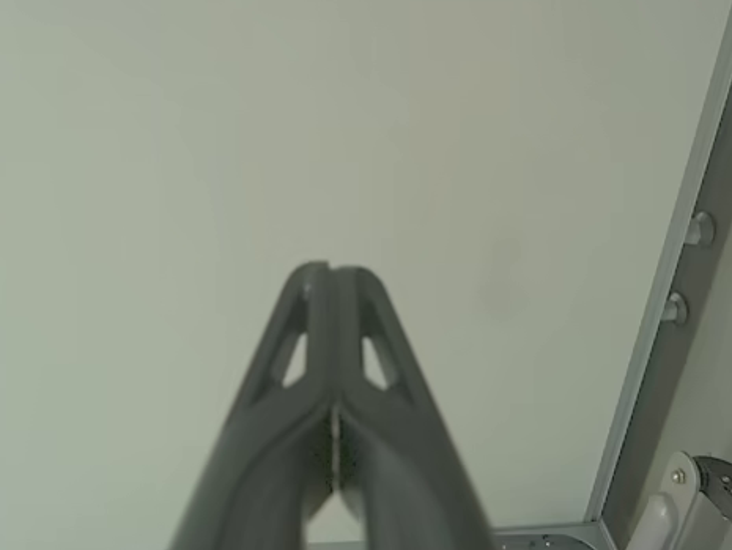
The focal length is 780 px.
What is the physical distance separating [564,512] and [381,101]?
0.583m

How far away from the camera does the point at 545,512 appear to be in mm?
968

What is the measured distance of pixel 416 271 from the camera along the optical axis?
0.751 metres

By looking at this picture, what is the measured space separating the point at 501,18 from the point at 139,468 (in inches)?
22.87

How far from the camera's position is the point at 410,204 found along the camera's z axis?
2.332ft

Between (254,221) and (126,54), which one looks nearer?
(126,54)

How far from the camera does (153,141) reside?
636 millimetres

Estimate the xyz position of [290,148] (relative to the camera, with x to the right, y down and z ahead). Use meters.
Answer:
(-0.065, -0.109, 0.662)

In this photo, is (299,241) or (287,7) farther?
(299,241)

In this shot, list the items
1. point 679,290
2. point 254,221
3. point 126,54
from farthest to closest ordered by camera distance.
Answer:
point 679,290 > point 254,221 > point 126,54

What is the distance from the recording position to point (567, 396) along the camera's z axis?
0.869 m

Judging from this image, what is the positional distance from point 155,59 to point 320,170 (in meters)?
0.171

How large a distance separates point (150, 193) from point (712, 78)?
501 millimetres

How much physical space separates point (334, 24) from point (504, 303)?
0.332m

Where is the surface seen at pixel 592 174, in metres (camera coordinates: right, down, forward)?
(0.207, -0.093, 0.721)

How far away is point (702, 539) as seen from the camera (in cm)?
87.4

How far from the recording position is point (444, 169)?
69.6 centimetres

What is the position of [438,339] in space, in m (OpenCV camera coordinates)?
(0.073, 0.065, 0.799)

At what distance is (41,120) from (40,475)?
40.1 centimetres

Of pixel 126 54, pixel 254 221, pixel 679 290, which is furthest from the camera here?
pixel 679 290

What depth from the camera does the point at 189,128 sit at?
0.637m

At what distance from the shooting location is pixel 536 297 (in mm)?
789
